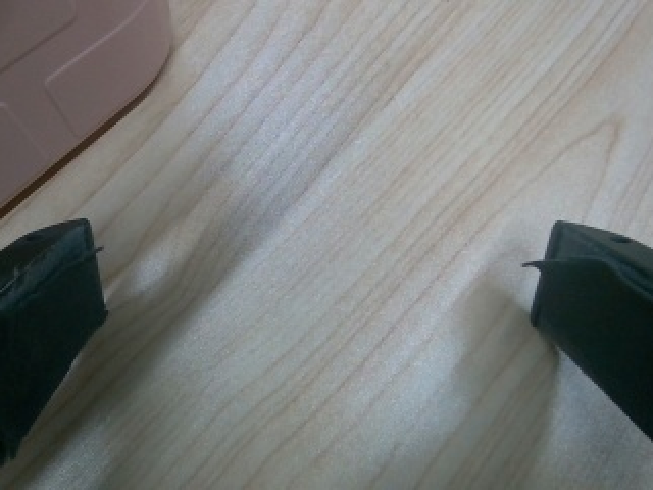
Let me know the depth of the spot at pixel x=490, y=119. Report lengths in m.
about 0.120 meters
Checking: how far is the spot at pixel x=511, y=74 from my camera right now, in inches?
about 5.0 inches
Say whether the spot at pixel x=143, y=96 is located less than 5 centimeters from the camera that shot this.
no
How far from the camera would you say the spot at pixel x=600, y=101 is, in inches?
about 4.9 inches
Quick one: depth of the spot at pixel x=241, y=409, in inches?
about 3.4 inches
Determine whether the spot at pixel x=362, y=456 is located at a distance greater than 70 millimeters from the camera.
yes
